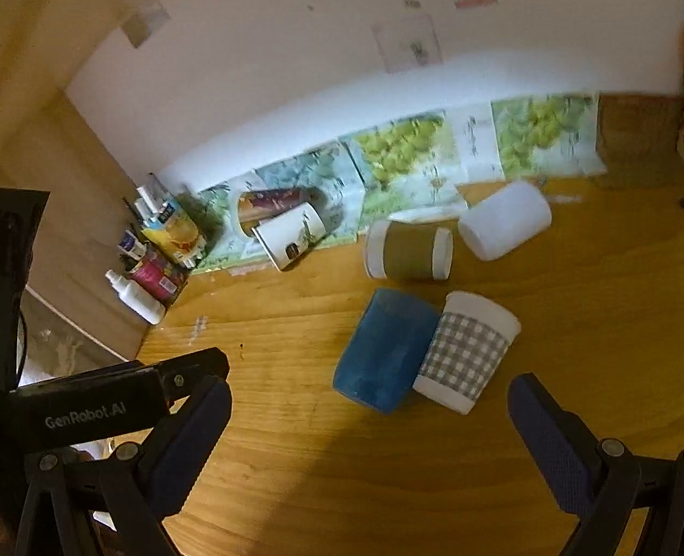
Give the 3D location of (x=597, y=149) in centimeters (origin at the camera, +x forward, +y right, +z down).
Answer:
(35.1, 36.3, -18.9)

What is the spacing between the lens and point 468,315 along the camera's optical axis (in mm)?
242

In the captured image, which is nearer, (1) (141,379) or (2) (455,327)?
(1) (141,379)

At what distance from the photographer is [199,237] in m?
0.582

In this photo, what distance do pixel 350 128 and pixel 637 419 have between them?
18.55 inches

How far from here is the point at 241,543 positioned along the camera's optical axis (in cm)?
25.5

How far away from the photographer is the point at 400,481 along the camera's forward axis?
24.5cm

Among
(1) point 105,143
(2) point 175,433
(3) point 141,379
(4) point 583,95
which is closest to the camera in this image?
(2) point 175,433

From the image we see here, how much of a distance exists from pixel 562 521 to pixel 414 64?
48.7 cm

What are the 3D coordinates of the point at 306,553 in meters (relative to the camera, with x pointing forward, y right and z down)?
(0.231, -0.040, 0.253)

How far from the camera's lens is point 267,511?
0.270 metres

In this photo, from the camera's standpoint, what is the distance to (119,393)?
0.097 metres

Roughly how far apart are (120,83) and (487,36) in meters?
0.535

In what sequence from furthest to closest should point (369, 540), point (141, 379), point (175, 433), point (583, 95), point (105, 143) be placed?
1. point (105, 143)
2. point (583, 95)
3. point (369, 540)
4. point (141, 379)
5. point (175, 433)

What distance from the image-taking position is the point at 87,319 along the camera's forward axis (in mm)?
442

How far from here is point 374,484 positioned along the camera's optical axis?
0.827 ft

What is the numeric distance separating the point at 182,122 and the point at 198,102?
0.165 feet

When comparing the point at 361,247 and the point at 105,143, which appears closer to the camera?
the point at 361,247

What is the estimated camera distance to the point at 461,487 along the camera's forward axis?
0.220 metres

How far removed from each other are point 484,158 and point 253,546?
56.0 centimetres

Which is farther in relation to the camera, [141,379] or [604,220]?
[604,220]

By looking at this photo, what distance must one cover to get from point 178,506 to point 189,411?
0.030 m

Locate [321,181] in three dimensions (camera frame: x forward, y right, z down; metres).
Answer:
(0.508, -0.033, -0.150)
